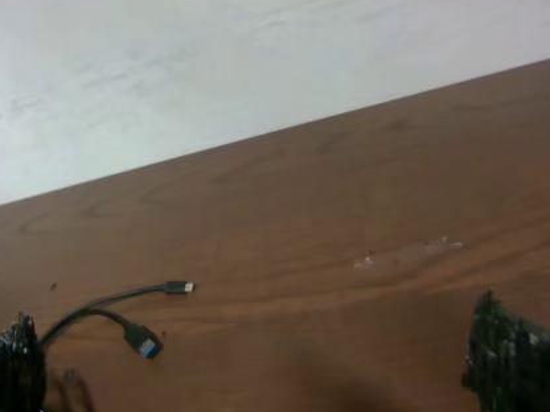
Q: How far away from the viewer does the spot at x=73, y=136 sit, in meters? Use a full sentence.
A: The depth of the spot at x=73, y=136 is 0.626 m.
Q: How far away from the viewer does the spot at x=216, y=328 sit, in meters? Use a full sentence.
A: The depth of the spot at x=216, y=328 is 0.335 m.
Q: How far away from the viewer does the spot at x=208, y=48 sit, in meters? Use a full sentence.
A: The depth of the spot at x=208, y=48 is 0.554 m.
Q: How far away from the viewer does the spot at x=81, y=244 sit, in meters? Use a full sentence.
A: The depth of the spot at x=81, y=244 is 0.505 m.
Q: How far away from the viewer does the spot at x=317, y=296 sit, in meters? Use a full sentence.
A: The depth of the spot at x=317, y=296 is 0.333 m.
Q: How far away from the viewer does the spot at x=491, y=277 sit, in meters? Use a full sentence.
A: The depth of the spot at x=491, y=277 is 0.304 m.
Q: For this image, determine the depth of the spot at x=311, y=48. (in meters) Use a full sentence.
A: The depth of the spot at x=311, y=48 is 0.552 m.
